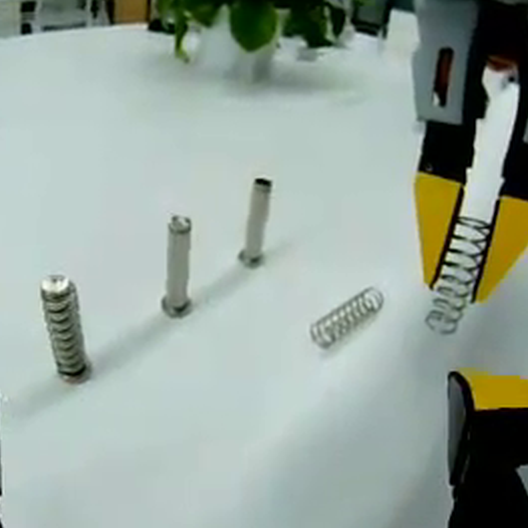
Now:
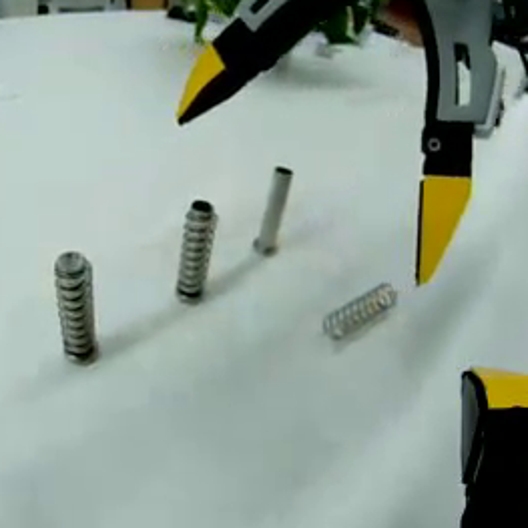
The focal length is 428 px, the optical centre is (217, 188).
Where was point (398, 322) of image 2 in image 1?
[386, 324]
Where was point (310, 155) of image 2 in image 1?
[292, 164]
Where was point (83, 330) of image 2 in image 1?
[73, 350]
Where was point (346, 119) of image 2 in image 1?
[329, 124]
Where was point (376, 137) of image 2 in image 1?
[359, 140]
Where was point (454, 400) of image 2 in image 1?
[441, 402]
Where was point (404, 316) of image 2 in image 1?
[391, 318]
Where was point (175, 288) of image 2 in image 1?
[162, 303]
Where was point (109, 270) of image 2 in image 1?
[97, 289]
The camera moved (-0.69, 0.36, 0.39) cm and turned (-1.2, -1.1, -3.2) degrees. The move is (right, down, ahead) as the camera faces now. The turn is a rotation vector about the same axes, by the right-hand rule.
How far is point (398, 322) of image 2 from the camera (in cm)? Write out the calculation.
In image 1: (386, 324)
Lens distortion: too large to triangulate
Estimated depth ≈ 23.5 cm
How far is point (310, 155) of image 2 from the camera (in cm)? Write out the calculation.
In image 1: (292, 164)
Lens distortion: small
Corrected for the turn = (292, 164) rotated by (1.2, 1.1, 3.2) degrees = (302, 159)
Parallax in x = 302 - 310 = -8 px, too small to triangulate
Estimated depth ≈ 43.0 cm
